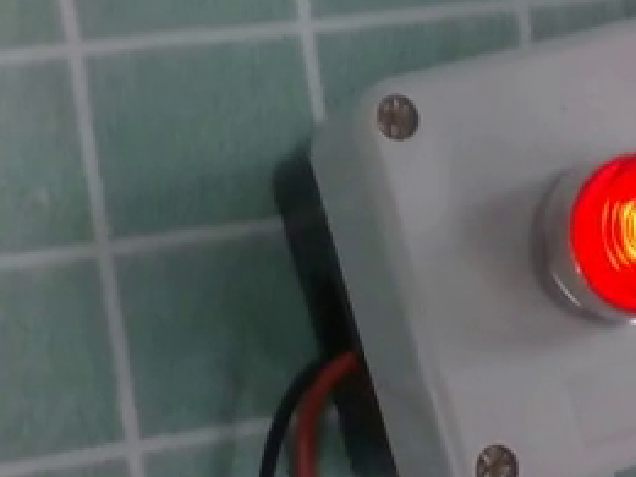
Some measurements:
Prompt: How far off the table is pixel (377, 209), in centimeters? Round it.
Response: 6 centimetres

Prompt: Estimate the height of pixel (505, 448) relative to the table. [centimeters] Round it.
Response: 6 centimetres

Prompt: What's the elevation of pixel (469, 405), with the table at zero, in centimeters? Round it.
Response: 6 centimetres

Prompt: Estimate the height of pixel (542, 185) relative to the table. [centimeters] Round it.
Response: 6 centimetres

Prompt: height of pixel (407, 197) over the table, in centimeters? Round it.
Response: 6 centimetres

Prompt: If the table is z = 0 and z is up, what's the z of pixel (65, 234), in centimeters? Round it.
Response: 0 centimetres

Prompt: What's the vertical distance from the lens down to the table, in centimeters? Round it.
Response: 28 centimetres

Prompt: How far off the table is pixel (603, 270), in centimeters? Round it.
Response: 8 centimetres

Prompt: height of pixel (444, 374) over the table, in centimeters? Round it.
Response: 6 centimetres

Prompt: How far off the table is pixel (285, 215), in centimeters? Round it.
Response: 0 centimetres

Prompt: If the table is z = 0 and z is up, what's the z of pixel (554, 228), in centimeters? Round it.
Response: 7 centimetres

